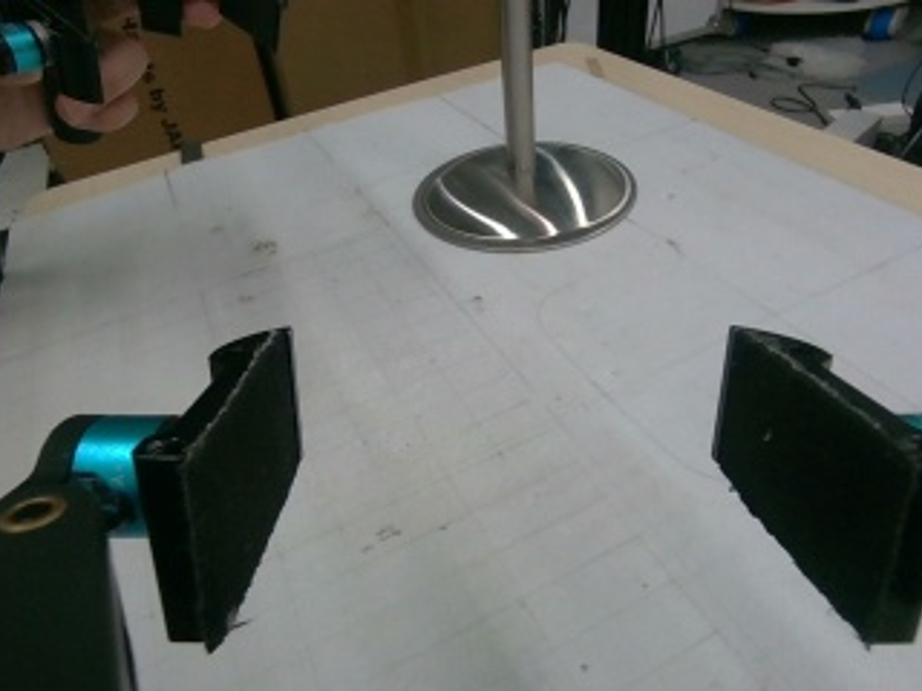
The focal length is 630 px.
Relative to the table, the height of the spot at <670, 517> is 0.0 cm.
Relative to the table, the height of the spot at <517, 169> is 2.1 cm.
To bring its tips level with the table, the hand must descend 12.7 cm.
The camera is 20.6 cm above the table.
